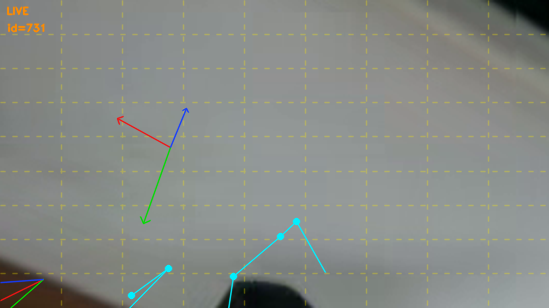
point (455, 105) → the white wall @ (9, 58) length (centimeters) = 32
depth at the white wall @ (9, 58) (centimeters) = 47
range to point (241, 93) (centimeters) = 48
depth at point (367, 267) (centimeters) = 58
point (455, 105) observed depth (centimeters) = 48
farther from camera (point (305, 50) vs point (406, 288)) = point (406, 288)
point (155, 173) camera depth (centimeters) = 53
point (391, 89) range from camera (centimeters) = 48
